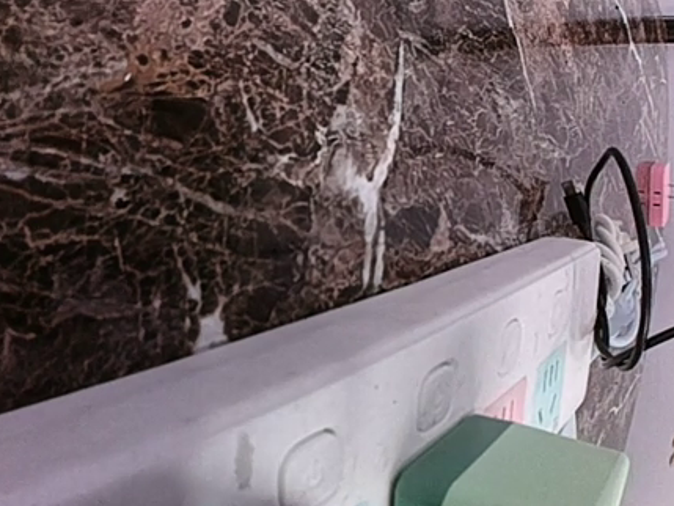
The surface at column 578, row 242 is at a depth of 21 centimeters.
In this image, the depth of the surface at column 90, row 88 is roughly 8 centimeters.
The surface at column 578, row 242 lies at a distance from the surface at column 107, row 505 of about 20 centimeters.
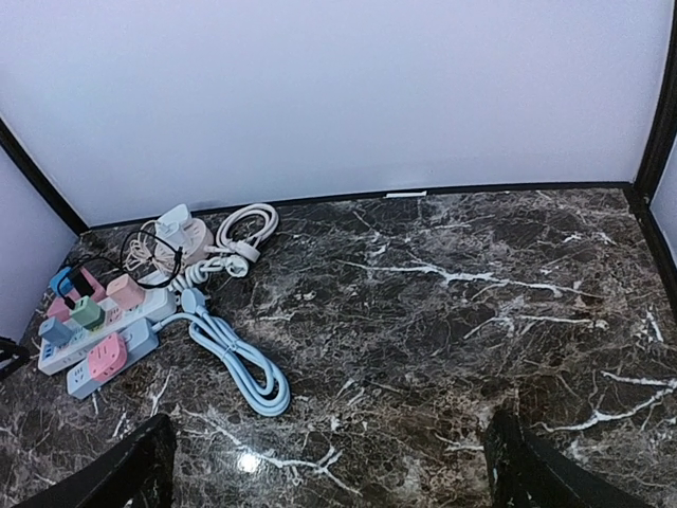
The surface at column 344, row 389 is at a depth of 36 centimeters.
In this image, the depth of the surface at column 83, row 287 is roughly 51 centimeters.
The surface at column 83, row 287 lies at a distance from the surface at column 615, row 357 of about 75 centimeters.
